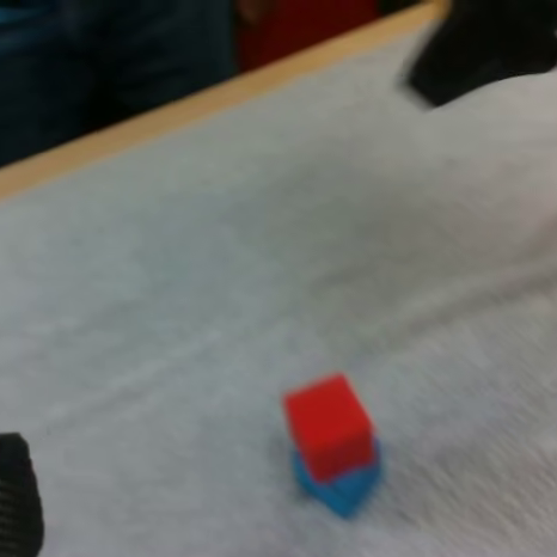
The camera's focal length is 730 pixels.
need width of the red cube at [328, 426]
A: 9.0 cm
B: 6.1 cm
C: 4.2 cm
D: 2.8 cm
C: 4.2 cm
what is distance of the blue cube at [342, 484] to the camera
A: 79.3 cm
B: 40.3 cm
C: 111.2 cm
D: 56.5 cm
B: 40.3 cm
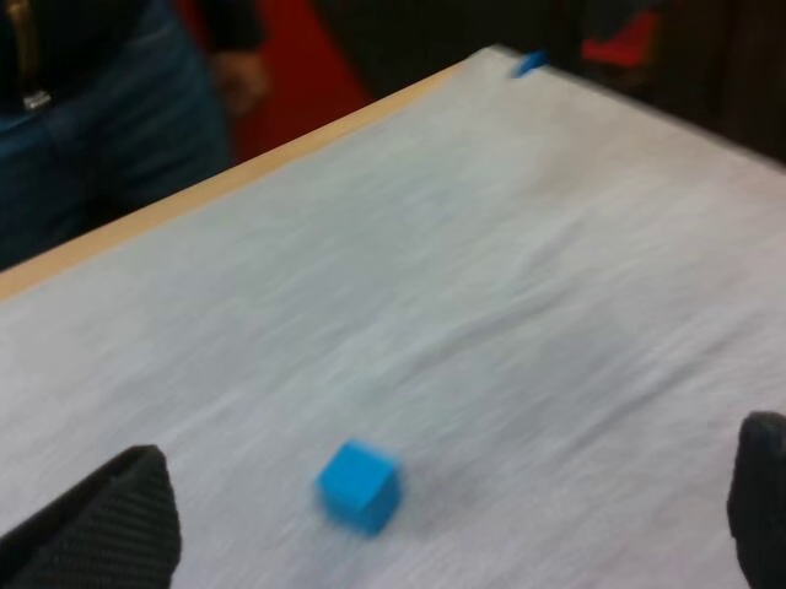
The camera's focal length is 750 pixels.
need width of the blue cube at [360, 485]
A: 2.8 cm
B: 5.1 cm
B: 5.1 cm
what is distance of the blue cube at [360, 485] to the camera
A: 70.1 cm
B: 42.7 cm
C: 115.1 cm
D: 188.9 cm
B: 42.7 cm
